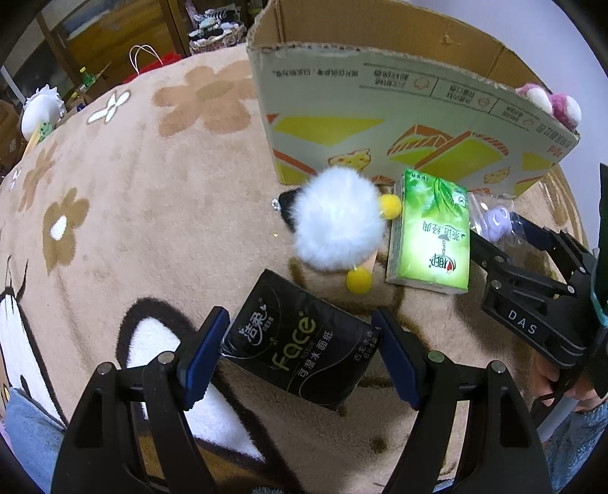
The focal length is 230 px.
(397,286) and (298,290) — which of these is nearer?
(298,290)

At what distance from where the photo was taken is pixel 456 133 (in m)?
0.101

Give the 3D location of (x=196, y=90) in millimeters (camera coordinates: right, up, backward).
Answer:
(-123, 187, -210)

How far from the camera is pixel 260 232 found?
158 mm

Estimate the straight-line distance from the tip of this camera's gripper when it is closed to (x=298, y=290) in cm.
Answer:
4.0

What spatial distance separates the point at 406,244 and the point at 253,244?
0.319ft

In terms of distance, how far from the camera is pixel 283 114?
10.2cm

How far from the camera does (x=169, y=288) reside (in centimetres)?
14.5

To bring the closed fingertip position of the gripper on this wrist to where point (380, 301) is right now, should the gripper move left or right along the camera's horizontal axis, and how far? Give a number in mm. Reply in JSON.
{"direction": "right", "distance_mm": 53}

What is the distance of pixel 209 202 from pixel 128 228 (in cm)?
7.9

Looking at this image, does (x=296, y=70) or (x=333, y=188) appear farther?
(x=333, y=188)

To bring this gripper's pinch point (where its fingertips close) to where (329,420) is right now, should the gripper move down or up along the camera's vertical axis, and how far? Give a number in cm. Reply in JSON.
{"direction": "down", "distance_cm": 7.7}

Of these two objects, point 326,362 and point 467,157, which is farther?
point 467,157

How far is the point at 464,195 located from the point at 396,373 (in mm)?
125

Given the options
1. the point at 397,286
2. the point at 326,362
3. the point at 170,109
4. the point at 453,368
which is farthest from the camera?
the point at 170,109

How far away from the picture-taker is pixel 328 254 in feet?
0.390

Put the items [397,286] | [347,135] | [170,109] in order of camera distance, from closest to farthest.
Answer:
[347,135], [397,286], [170,109]

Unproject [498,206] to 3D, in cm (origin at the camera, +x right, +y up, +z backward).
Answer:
(18.3, 3.9, -15.7)

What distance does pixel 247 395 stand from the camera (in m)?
0.126

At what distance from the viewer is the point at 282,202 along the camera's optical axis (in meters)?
0.146

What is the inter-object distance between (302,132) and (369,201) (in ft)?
0.171

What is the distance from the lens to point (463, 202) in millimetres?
127

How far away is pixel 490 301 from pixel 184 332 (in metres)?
0.188

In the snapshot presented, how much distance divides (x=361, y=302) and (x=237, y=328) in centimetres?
8.5

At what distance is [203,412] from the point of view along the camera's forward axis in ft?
0.397

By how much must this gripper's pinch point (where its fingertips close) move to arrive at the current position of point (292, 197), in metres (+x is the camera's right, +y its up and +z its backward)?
(-0.005, 0.066, -0.010)

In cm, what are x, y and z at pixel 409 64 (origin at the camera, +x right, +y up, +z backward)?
(4.5, 7.6, -6.6)
